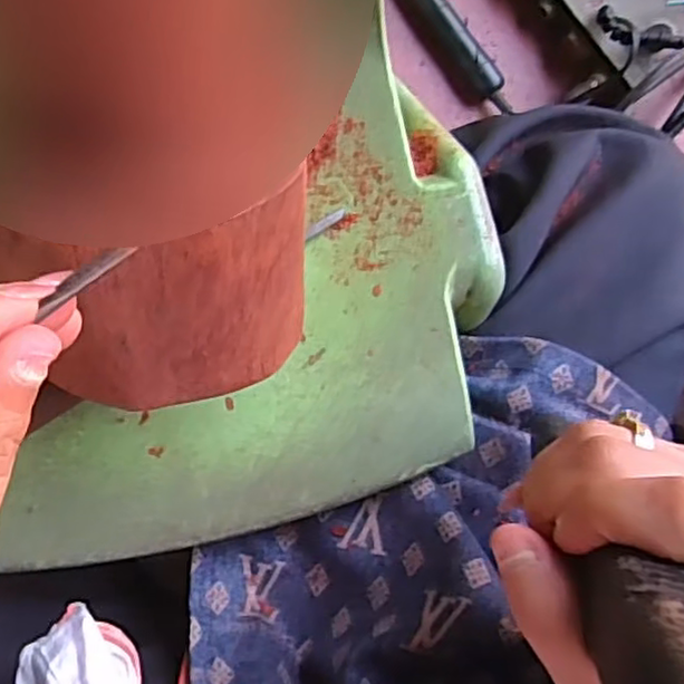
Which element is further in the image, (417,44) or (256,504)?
(417,44)

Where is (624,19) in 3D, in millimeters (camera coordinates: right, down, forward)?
(214, -248, 575)

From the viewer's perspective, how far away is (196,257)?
21.8 centimetres

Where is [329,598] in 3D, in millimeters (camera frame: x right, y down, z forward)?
(-7, 121, 360)

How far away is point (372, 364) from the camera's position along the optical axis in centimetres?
34.1

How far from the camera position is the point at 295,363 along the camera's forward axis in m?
0.34

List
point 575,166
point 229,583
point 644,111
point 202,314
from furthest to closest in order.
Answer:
1. point 644,111
2. point 575,166
3. point 229,583
4. point 202,314

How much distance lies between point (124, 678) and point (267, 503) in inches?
3.54

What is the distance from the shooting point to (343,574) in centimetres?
35.8

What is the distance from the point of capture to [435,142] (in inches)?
14.46

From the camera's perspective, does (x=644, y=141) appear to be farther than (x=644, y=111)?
No

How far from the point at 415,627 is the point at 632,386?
162 mm

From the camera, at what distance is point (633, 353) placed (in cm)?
38.1

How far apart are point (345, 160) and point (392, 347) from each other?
92 mm

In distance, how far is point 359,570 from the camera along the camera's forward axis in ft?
1.16

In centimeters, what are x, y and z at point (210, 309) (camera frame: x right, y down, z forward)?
(-4.3, -1.0, 23.3)

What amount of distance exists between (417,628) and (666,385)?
18.5 centimetres

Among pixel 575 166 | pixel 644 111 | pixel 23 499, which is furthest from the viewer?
pixel 644 111

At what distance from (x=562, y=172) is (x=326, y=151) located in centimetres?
12.5

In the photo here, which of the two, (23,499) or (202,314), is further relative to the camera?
(23,499)

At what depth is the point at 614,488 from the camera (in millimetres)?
209

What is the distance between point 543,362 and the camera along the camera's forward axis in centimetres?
37.4

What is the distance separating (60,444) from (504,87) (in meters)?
0.49
